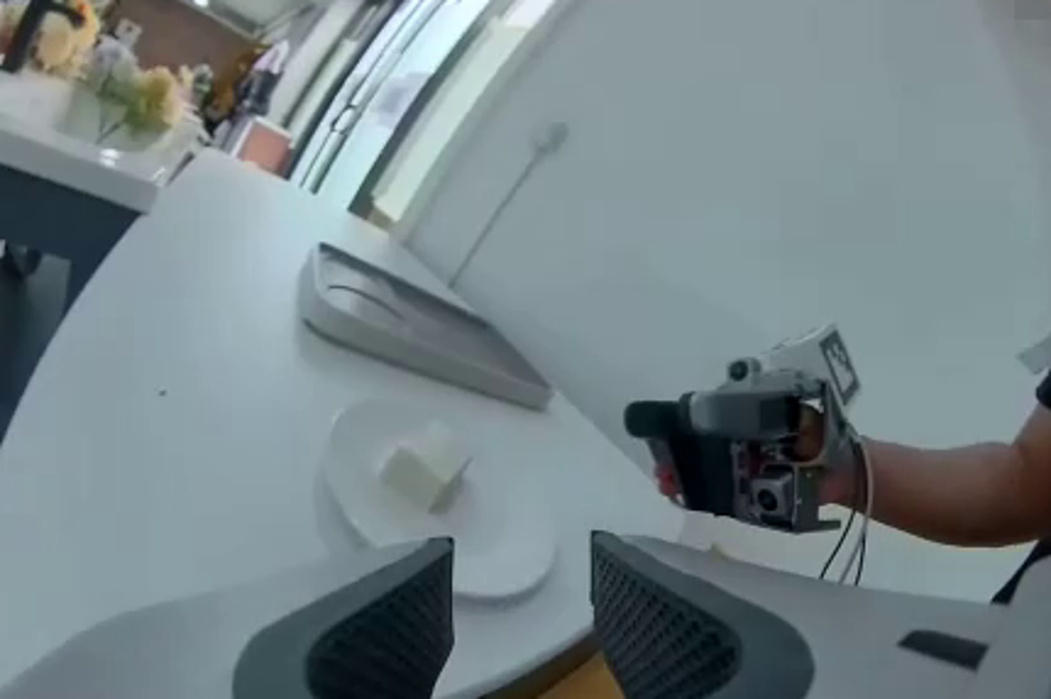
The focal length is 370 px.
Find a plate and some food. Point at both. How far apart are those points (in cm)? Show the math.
Plate: pixel (497, 514), depth ≈ 24.7 cm
Food: pixel (426, 463), depth ≈ 21.6 cm
Gap in the image plane ≈ 6.3 cm
Depth gap = 24.7 - 21.6 = 3.1 cm
Straight-line distance = √(gap in the image plane² + depth gap²) = √(6.3² + 3.1²) = 7.0 cm
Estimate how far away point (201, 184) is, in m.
0.463
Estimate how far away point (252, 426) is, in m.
0.186
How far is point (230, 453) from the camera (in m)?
0.161
